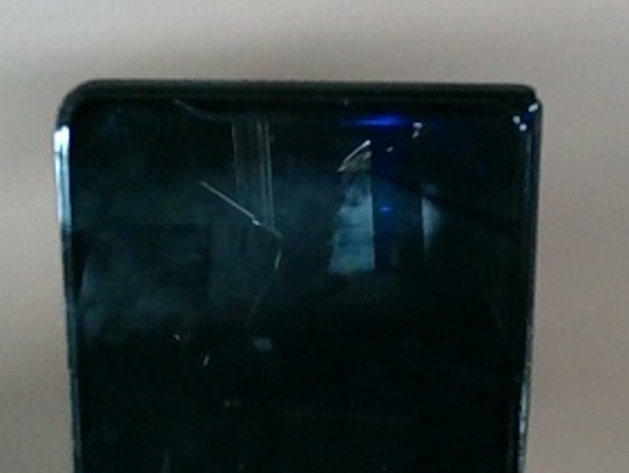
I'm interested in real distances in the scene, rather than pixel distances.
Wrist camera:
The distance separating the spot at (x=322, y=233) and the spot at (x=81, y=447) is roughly 2 inches.
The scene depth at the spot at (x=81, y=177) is 5 inches.
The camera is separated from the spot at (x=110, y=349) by 5 inches.
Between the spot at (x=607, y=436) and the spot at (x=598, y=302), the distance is 2 inches.
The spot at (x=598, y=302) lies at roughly 11 inches from the camera.
